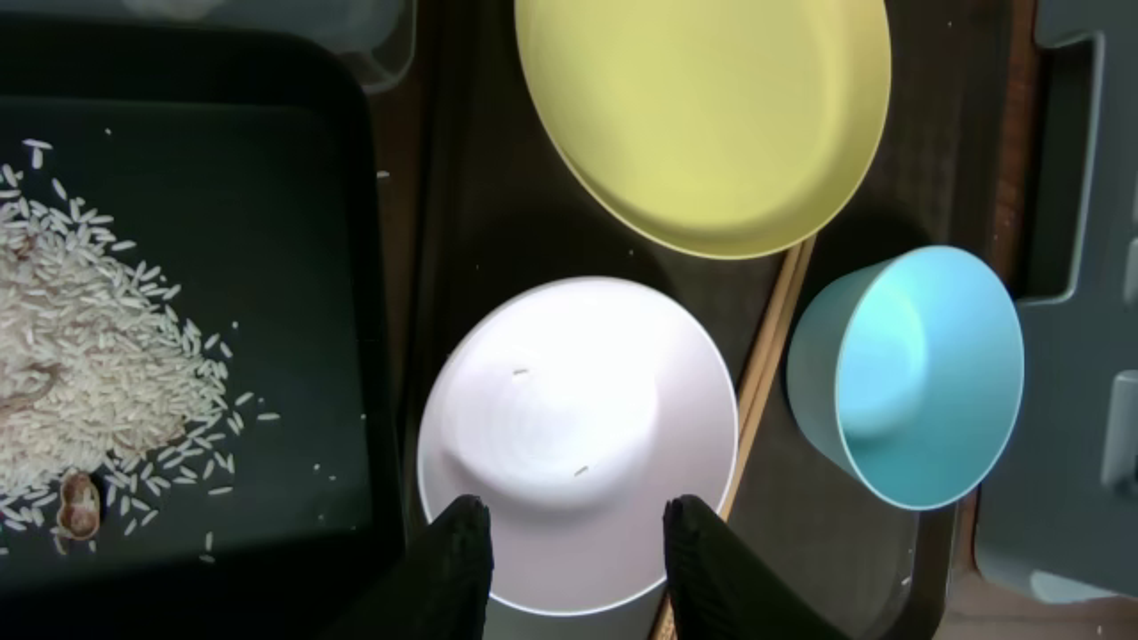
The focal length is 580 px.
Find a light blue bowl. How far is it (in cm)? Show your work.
Location: (907, 347)
Opposite edges: (821, 296), (1007, 438)
Size in pixels = √((1007 - 821)² + (438 - 296)²) = 234 px
Physical size ≈ 11.3 cm
Distance from the camera = focal length × physical size / size in pixels = 580 × 11.3 / 234 = 28.0 cm
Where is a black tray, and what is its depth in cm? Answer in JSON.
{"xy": [859, 553], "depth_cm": 30.8}
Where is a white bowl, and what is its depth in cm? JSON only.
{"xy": [578, 429], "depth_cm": 24.7}
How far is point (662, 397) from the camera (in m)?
0.252
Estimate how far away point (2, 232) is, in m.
0.176
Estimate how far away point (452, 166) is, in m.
0.225
